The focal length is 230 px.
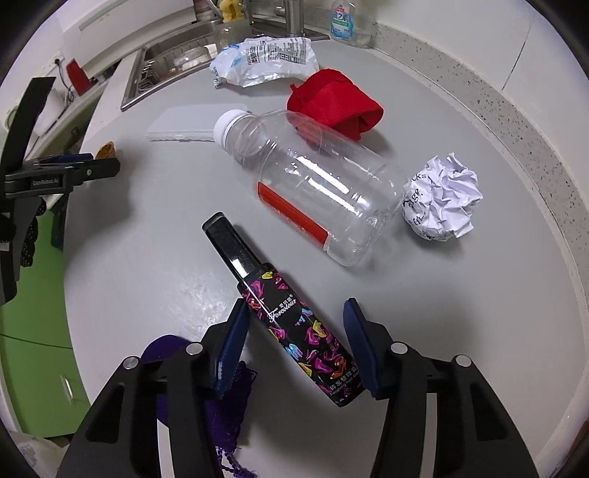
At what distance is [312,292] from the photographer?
0.13 m

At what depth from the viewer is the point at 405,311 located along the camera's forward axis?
122 millimetres

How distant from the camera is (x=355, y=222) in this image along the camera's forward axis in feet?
0.31

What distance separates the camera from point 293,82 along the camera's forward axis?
0.693 feet

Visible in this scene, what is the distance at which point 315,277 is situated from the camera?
0.431ft

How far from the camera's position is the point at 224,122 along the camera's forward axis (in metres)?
0.13

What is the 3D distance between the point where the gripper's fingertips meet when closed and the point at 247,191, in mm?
89

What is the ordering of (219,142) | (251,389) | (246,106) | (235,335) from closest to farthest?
(235,335), (251,389), (219,142), (246,106)

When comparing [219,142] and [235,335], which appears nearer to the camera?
[235,335]

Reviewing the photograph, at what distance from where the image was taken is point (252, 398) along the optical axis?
0.11m

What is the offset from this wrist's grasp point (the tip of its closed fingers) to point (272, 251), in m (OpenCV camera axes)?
(-0.016, -0.035, 0.009)

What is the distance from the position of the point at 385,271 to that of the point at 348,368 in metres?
0.06

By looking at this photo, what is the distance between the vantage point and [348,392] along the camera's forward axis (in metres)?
0.09

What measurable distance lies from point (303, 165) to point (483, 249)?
154 mm

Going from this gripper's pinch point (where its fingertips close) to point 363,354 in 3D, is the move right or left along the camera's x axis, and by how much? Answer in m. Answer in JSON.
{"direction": "right", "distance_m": 0.025}

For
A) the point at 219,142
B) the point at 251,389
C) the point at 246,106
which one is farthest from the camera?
the point at 246,106

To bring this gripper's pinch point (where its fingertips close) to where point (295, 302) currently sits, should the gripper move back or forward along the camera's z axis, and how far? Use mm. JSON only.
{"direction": "back", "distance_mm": 23}

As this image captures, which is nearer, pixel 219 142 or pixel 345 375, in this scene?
pixel 345 375

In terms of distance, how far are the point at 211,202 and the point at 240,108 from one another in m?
0.11

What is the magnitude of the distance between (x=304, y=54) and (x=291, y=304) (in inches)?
9.60

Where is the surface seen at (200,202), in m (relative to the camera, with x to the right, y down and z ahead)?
(-0.071, -0.034, 0.153)

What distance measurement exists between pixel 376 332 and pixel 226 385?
63 mm

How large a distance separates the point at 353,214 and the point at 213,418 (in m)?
0.13

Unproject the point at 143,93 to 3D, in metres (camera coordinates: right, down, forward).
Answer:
(-0.243, -0.246, 0.231)

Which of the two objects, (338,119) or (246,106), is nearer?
(338,119)

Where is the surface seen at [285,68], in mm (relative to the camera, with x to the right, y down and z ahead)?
(-12, -183, 175)

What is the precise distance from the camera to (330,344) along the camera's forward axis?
0.323ft
